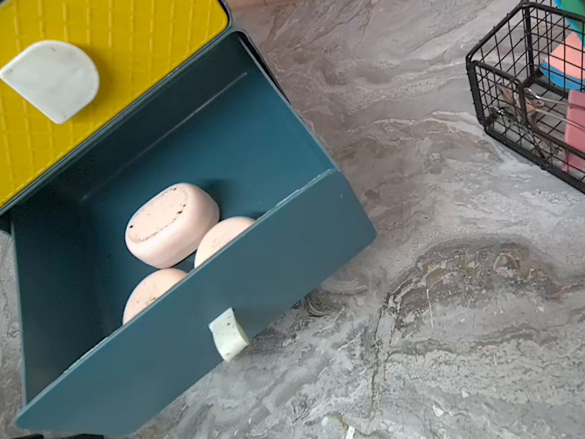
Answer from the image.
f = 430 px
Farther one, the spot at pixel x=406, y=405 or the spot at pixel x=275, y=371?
the spot at pixel x=275, y=371
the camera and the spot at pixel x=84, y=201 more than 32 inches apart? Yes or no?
no
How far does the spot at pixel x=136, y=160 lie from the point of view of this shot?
15.0 inches
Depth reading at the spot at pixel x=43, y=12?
9.5 inches
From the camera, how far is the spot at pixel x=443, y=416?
9.9 inches
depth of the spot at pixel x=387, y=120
15.6 inches
